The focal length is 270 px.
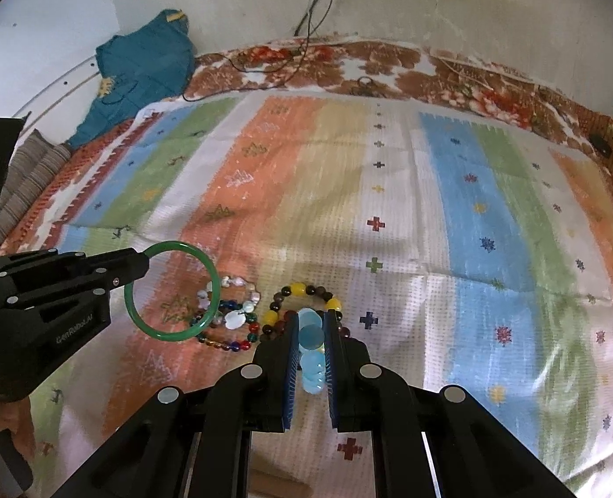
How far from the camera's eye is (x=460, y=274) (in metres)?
0.248

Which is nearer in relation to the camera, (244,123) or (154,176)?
(154,176)

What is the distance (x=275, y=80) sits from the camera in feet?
1.923

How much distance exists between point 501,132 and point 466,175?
24.6cm

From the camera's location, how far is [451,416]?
0.159 ft

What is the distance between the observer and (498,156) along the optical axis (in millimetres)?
379

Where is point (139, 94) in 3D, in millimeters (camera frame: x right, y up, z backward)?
(-490, 453, -581)

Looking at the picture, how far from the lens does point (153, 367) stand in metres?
0.212

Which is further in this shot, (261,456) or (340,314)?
(340,314)

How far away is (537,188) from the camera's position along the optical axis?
0.329 metres

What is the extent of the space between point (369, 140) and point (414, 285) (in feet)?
0.851

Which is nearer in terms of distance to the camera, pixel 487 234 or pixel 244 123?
pixel 487 234

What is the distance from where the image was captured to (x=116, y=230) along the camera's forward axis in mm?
322

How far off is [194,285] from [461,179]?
37.7cm

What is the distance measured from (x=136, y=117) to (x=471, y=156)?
0.807 m

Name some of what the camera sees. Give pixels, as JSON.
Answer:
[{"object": "pale-blue beaded bracelet", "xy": [311, 342]}]

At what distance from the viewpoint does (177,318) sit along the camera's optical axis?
247 mm

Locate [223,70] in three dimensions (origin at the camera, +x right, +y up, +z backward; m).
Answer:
(-0.252, 0.535, -0.653)
